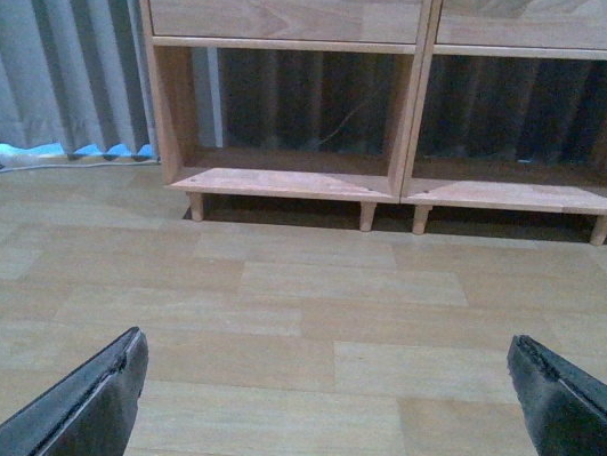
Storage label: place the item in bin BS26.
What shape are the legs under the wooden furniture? They are short pegs that taper toward the floor.
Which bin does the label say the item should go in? BS26
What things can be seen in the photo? Two wooden shelf units, curtain, cable, floor, gripper fingers
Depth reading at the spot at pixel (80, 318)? 0.872 m
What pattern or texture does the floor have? Wood-grain planks
